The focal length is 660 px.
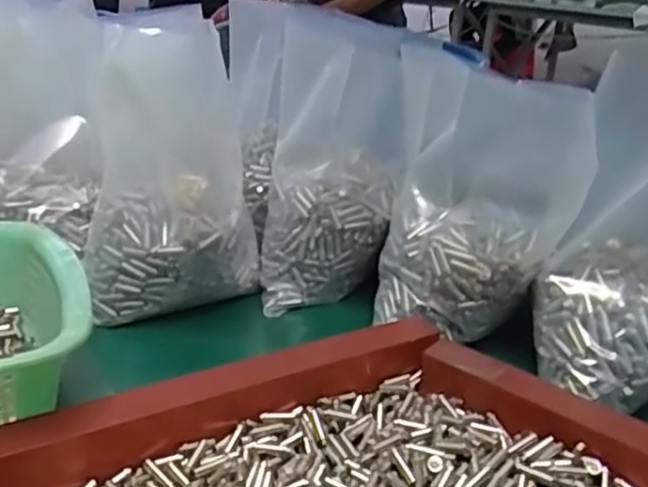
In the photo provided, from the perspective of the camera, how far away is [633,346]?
0.399 metres

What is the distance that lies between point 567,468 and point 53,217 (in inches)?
16.18

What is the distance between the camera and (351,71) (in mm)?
465

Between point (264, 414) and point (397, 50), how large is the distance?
0.891ft

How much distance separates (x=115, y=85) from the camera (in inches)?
20.12

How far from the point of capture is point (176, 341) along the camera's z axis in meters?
0.520

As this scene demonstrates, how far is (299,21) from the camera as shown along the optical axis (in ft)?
1.775

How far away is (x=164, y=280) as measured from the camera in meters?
0.492

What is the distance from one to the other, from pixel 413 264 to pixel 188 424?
19.6cm

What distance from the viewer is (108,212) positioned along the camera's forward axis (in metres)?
0.498

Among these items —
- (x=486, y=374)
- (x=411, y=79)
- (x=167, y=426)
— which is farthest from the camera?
(x=411, y=79)

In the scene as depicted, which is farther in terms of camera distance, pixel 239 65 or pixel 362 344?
pixel 239 65

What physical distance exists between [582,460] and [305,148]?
301mm

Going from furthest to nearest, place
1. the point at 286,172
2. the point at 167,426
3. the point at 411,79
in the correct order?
the point at 286,172 → the point at 411,79 → the point at 167,426

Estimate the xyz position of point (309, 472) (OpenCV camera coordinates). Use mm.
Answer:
(-8, 123, 355)

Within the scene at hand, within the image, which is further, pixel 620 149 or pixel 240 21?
pixel 240 21

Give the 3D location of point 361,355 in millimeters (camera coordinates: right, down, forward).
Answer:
(24, 72, 420)

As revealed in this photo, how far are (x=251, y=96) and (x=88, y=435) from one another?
362 mm

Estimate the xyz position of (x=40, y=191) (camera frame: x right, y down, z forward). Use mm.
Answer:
(-229, -42, 533)

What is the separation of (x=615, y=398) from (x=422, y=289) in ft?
0.467

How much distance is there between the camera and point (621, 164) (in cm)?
41.3

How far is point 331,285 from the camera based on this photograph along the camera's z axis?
21.44 inches

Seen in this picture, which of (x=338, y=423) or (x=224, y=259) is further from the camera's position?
(x=224, y=259)
